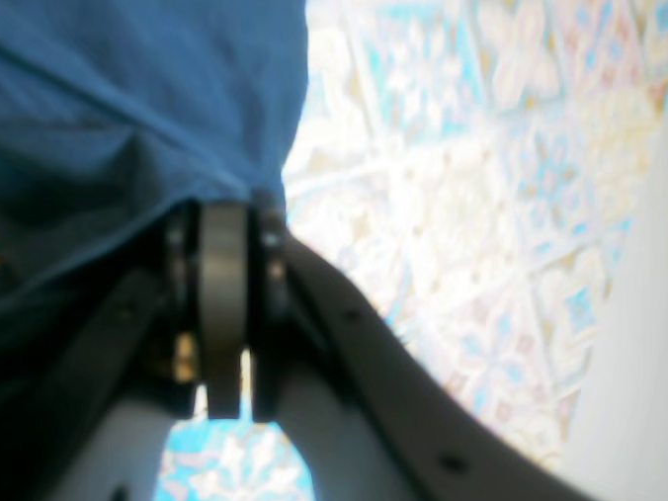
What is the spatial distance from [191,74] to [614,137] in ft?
1.201

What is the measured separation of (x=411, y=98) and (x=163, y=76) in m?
0.183

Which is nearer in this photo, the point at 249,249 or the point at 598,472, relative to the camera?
the point at 249,249

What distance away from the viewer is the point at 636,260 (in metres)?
0.463

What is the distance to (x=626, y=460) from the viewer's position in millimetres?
432

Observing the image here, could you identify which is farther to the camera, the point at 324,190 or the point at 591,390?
the point at 591,390

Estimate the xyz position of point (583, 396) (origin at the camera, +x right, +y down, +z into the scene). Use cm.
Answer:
(16.7, 10.1, 40.8)

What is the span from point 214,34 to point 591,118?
1.069 feet

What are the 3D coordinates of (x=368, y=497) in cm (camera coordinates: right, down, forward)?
(0.4, 3.1, 7.0)

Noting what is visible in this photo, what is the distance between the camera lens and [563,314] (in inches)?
15.93

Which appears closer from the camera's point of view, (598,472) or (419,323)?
(419,323)

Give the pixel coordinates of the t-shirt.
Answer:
(46, 52)

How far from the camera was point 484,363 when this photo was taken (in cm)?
35.6

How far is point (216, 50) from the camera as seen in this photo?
216 mm

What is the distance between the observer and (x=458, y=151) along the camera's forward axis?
0.359m

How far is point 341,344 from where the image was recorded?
78 millimetres

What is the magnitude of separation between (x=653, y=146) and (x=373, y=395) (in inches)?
19.61

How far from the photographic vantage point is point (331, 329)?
80 mm
